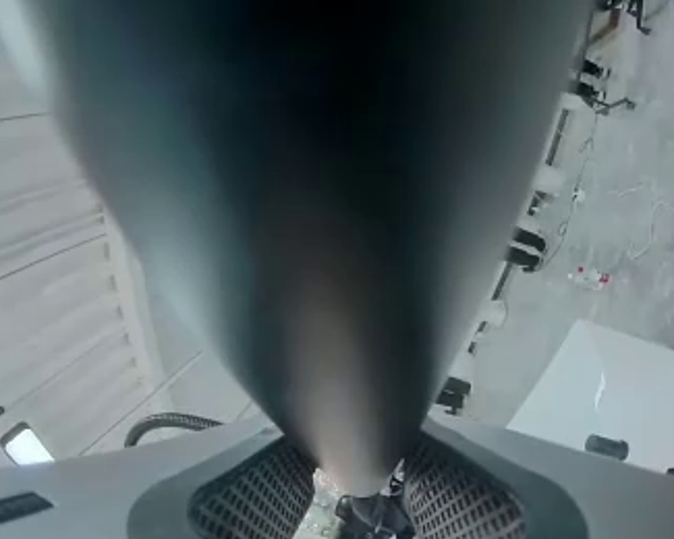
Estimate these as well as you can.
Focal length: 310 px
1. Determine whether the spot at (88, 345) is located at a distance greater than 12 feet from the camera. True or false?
false
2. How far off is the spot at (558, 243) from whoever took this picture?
8.0 feet
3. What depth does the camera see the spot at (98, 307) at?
5.7 feet
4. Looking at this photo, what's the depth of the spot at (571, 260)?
6.9 feet
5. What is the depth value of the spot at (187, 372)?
9.0 feet
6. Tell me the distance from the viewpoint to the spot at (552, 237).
8.5 feet
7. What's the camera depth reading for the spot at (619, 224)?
4.9 feet
